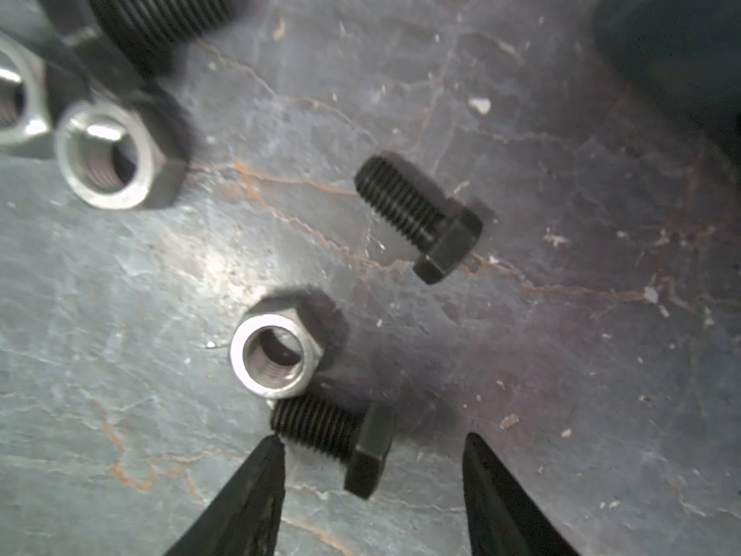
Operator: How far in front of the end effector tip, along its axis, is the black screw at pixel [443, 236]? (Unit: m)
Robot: 0.008 m.
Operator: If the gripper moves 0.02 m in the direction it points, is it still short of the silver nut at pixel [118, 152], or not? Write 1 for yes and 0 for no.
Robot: 1
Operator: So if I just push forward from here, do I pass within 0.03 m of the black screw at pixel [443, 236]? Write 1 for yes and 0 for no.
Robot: 0
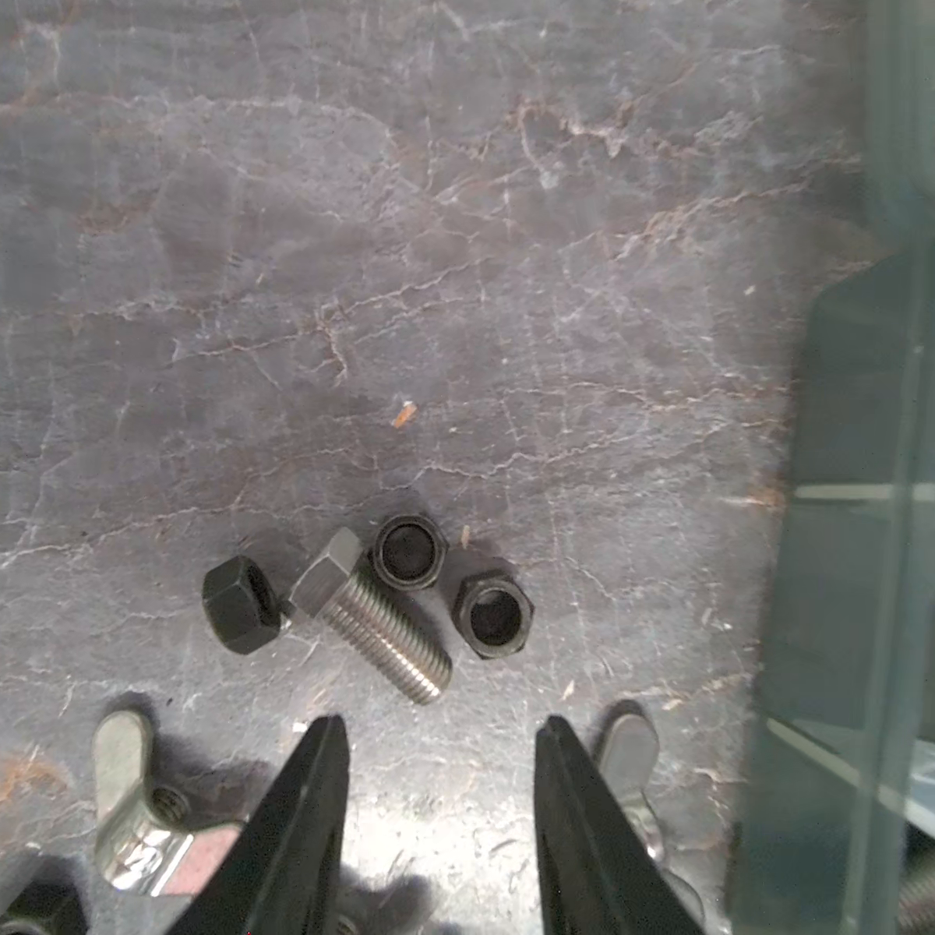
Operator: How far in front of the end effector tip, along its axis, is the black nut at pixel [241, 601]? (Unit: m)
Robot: 0.041 m.
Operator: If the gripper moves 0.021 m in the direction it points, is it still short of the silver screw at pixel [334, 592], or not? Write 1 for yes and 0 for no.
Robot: 1
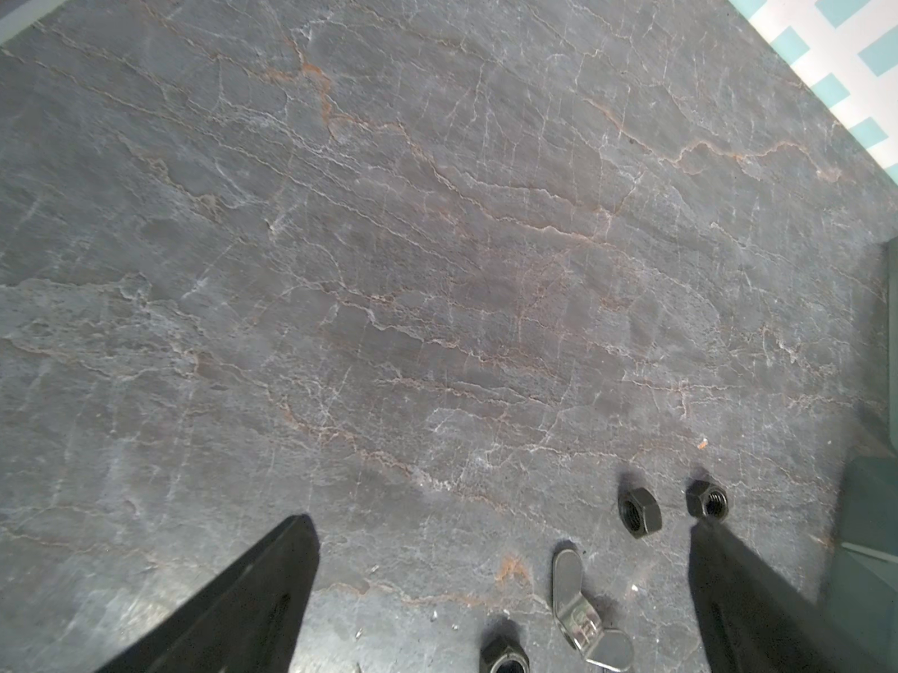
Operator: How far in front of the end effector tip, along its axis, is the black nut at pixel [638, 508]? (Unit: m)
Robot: 0.074 m.
